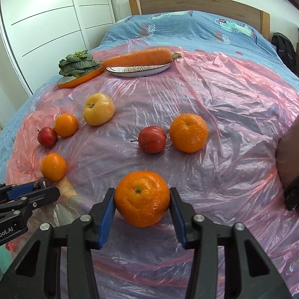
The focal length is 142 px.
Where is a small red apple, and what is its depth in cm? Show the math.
Position in the image: (152, 139)
Edge pixels: (152, 125), (152, 154)
Size in pixels = 154 - 125 = 29 px
Physical size ~ 3.1 cm
Depth = focal length * physical size / size in pixels = 142 * 3.1 / 29 = 15.2 cm
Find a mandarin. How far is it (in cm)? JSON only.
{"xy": [142, 198], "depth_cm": 9.3}
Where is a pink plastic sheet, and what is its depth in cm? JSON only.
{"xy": [227, 110], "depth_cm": 17.0}
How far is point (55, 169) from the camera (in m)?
0.155
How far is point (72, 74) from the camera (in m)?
0.363
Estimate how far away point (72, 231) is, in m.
0.063
